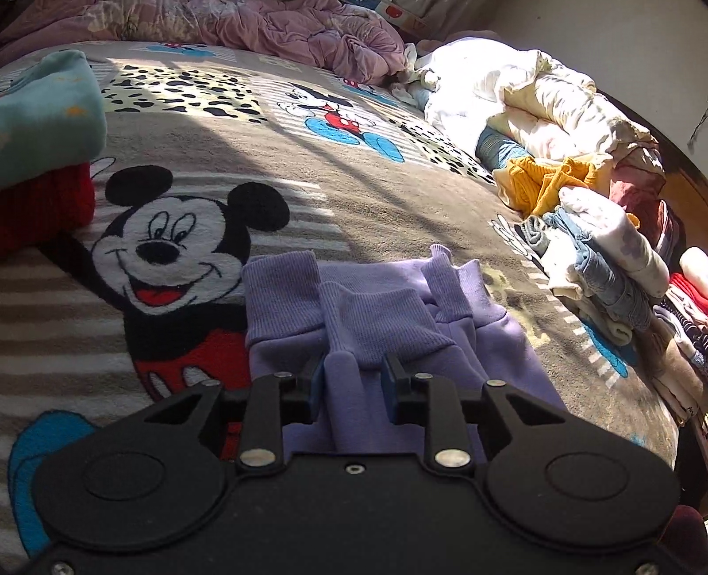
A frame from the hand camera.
What's the camera depth reading for the surface at [506, 92]? -> 0.745 m
Say the depth of the surface at [120, 256]. -> 0.175 m
If I'm looking through this camera, how far away is the surface at [449, 95]? -> 0.931 m
Camera distance of the surface at [580, 405]? -> 0.277 m
Range to the surface at [213, 419]? -> 0.077 m
Would you say the surface at [407, 105] lies more than 2 m from where the camera is? Reply YES or NO. -> NO
